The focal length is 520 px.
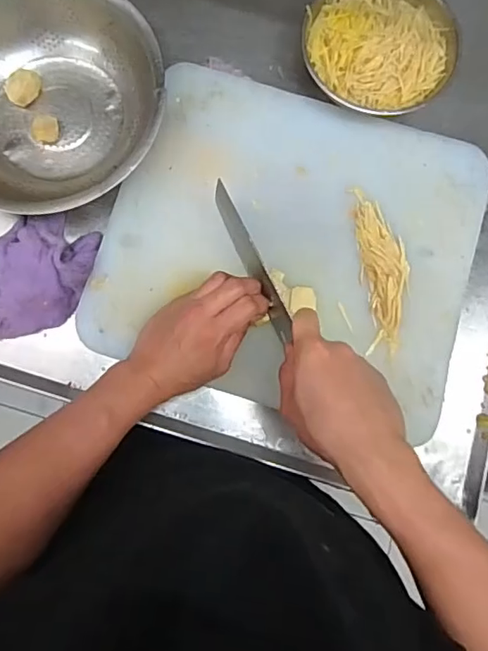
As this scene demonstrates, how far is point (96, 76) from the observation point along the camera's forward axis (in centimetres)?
56.8

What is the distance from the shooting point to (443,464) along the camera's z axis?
0.590m

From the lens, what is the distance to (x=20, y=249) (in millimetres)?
519

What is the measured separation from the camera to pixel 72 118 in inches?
22.47

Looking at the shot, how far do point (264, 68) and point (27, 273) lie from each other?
36.5 centimetres

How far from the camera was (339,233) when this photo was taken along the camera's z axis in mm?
572

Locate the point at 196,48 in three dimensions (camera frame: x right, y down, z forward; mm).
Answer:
(-58, -347, 597)

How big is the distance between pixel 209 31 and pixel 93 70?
15.7 centimetres

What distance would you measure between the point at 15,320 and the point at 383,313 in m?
0.389

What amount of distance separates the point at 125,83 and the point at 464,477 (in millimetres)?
573

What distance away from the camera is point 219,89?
56.1cm

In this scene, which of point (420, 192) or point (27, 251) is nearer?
point (27, 251)

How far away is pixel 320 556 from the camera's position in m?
0.332

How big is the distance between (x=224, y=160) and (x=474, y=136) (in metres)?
0.303

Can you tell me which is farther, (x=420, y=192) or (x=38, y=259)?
(x=420, y=192)

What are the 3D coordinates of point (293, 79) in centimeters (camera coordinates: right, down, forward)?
(6.0, -29.7, 58.6)

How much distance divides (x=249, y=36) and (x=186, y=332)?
0.394m

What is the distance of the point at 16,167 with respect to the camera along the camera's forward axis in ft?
1.839

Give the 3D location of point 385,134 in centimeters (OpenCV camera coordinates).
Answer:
(16.4, -22.2, 57.6)

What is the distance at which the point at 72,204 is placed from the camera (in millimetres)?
506

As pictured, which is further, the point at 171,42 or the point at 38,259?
the point at 171,42
